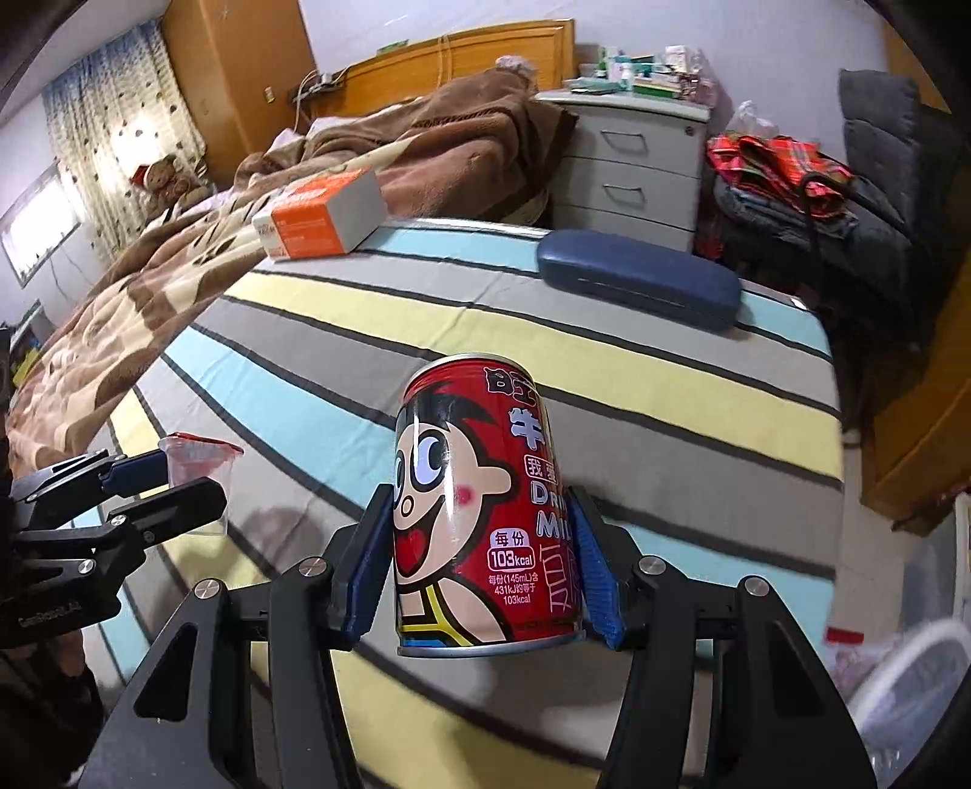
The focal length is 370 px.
### Give me the width of the red can at pixel [487, 579], please. Answer in cm. Answer in a sentence.
The width of the red can at pixel [487, 579] is 4.6 cm.

### Using depth, how far is the red can at pixel [487, 579] from the striped bedsheet at pixel [703, 442] in cm? Answer in a sentence.
The distance of the red can at pixel [487, 579] from the striped bedsheet at pixel [703, 442] is about 13.5 cm.

